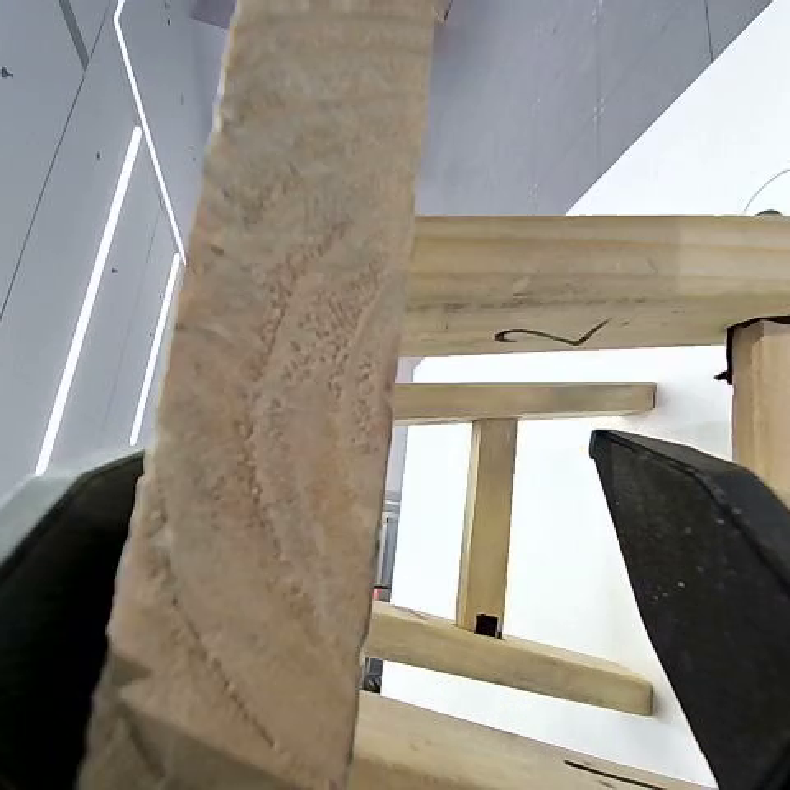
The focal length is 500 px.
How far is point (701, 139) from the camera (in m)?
0.30
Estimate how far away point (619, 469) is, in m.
0.09
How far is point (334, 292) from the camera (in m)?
0.07
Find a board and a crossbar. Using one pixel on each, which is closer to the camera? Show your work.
Board: at (288, 379), depth ≈ 7.0 cm
Crossbar: at (519, 657), depth ≈ 25.3 cm
Compare the depths: 7.0 < 25.3
Closer to the camera: board
